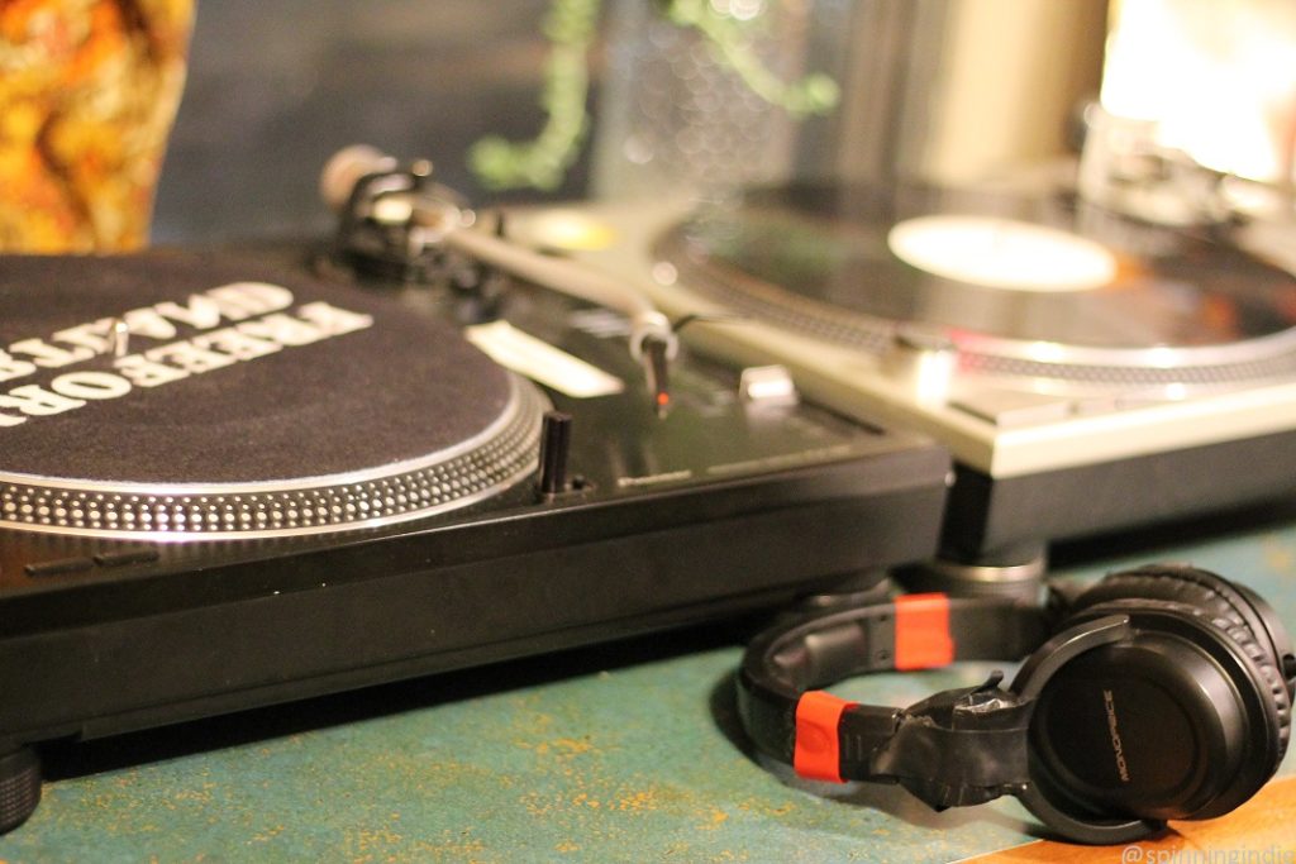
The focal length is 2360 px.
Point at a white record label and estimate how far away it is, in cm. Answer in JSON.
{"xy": [1001, 254], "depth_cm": 111.5}
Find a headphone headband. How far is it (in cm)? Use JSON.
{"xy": [892, 736], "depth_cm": 76.7}
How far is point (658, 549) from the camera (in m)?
0.814
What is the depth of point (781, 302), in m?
0.999
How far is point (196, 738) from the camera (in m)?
0.794
